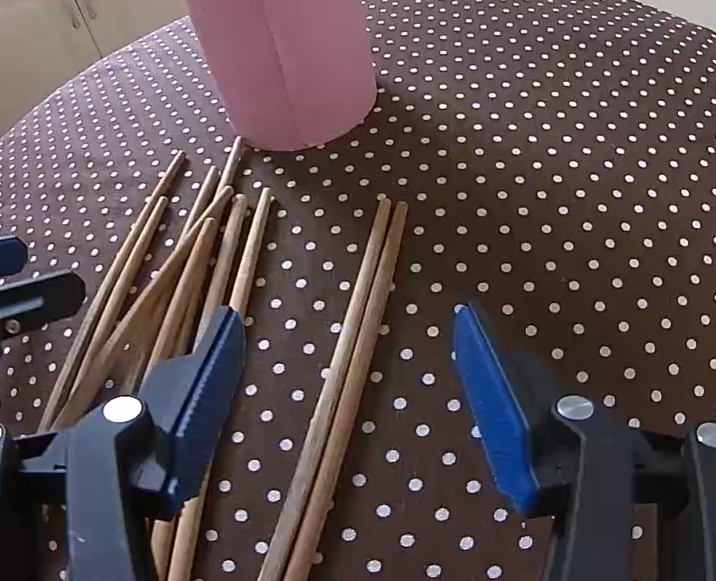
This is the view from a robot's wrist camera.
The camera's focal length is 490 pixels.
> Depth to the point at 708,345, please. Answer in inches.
About 5.4 inches.
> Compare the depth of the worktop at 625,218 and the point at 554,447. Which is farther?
The worktop at 625,218.
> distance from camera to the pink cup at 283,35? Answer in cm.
About 17.3 centimetres.
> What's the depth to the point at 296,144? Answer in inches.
About 8.7 inches.
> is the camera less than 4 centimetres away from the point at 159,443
No.
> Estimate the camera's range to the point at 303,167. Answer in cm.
About 21.5 centimetres.
